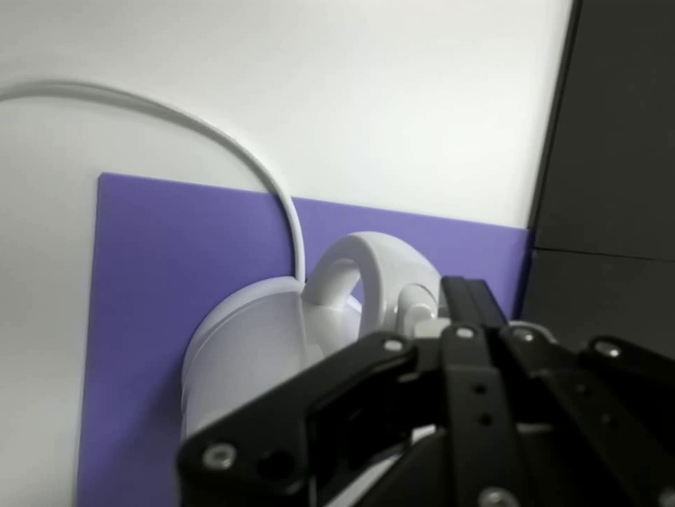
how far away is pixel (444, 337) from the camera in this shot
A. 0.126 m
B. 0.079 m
A
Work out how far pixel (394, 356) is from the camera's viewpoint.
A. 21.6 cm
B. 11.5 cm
B
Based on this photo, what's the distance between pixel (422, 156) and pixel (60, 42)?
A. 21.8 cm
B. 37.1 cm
A
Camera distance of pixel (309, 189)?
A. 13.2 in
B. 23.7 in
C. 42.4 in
A
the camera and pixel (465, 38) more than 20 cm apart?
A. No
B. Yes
B
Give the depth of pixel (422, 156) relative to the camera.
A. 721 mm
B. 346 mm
B
